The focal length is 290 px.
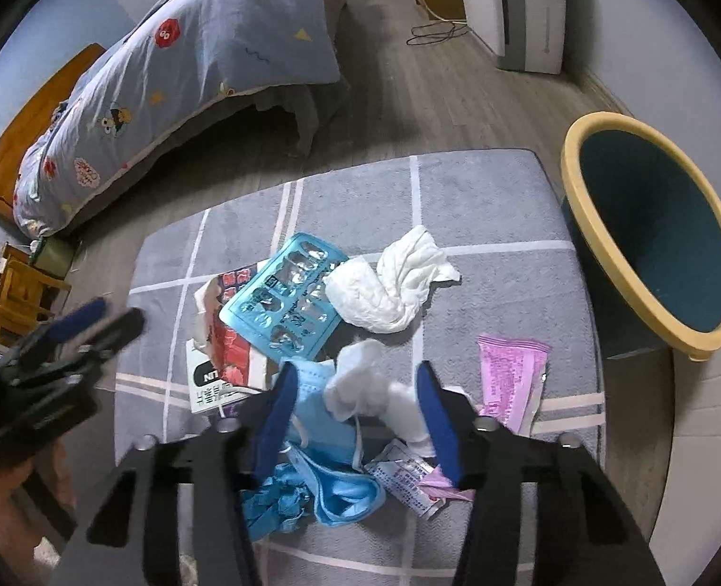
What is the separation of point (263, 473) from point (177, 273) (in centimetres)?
30.9

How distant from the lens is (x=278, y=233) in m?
0.27

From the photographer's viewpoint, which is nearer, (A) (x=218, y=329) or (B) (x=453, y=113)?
(A) (x=218, y=329)

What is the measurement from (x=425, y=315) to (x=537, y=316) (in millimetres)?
82

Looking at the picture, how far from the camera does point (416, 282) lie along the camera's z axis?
204mm

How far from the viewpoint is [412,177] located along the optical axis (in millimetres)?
248

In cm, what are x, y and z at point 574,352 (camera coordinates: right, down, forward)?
(14.9, 4.0, 15.9)

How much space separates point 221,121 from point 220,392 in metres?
1.07

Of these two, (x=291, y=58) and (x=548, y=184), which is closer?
(x=548, y=184)

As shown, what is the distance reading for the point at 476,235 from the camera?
21.2cm

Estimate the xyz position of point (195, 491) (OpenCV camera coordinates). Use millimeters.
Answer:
(-37, 45, 46)

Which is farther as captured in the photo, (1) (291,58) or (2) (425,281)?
(1) (291,58)

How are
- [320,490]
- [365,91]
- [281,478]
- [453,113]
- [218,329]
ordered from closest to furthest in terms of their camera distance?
1. [320,490]
2. [281,478]
3. [218,329]
4. [453,113]
5. [365,91]

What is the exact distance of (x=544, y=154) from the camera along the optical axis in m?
0.48

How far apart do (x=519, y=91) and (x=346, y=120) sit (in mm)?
496

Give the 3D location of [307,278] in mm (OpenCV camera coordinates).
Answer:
(-37, -10, 204)

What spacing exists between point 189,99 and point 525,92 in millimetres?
871

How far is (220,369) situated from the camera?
193 millimetres

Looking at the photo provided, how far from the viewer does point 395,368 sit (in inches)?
7.74

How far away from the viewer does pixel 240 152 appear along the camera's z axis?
2.434 feet

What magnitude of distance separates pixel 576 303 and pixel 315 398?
18.7cm

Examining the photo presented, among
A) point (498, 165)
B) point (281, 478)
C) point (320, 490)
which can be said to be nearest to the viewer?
point (320, 490)

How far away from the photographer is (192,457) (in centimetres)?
6.0
